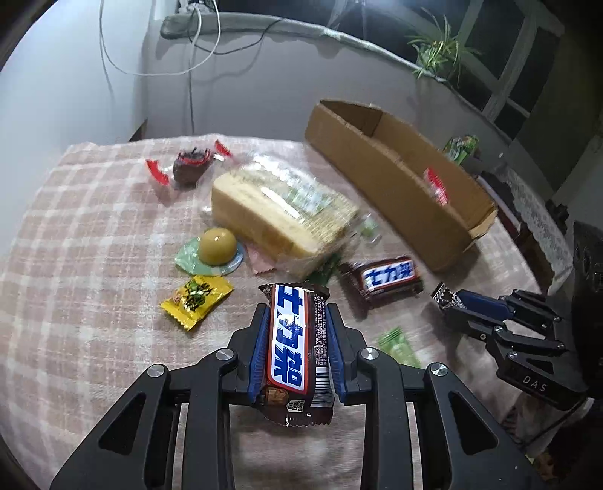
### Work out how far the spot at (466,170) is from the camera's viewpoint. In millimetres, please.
~729 mm

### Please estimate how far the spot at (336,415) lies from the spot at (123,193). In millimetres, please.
~251 mm

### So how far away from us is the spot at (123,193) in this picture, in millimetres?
~171 mm

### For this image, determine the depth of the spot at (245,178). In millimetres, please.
~170 mm

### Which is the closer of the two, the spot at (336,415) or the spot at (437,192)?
the spot at (336,415)

